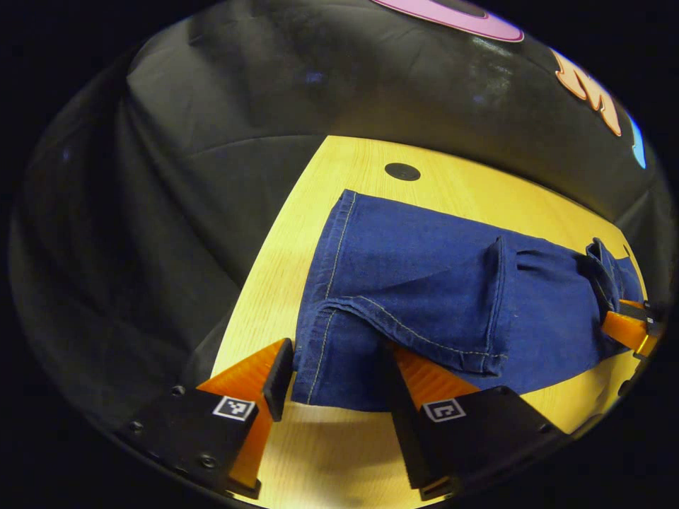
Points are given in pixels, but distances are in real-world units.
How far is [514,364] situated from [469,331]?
2.35 inches

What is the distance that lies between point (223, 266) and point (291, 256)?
0.472 metres

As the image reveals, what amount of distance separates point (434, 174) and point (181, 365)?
77.0 centimetres

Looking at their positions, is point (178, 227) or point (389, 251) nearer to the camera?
point (389, 251)

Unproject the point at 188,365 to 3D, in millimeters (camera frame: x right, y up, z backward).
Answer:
(-433, -356, -465)

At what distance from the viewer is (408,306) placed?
5.91 inches

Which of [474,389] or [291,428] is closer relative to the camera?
[474,389]

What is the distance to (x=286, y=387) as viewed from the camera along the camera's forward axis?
11.1 centimetres

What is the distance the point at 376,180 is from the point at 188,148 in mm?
371

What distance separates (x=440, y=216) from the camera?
0.228 metres

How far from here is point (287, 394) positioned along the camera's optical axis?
0.377 ft

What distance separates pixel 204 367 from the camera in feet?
1.625

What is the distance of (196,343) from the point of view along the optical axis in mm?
506

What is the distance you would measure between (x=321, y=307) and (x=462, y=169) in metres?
0.369

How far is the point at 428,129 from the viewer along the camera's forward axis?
13.13 inches

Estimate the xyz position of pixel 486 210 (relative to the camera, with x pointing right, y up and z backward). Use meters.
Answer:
(0.204, 0.071, -0.260)

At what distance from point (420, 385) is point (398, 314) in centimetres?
6.9

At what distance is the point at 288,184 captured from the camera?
48.6 cm

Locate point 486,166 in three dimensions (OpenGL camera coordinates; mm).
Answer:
(302, 207, -359)

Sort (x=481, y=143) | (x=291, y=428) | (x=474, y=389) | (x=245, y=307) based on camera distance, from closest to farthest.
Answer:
(x=474, y=389) → (x=291, y=428) → (x=245, y=307) → (x=481, y=143)

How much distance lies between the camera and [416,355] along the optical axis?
0.378 ft

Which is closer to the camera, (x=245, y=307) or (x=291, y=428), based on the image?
(x=291, y=428)

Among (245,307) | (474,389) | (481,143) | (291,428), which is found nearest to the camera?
(474,389)
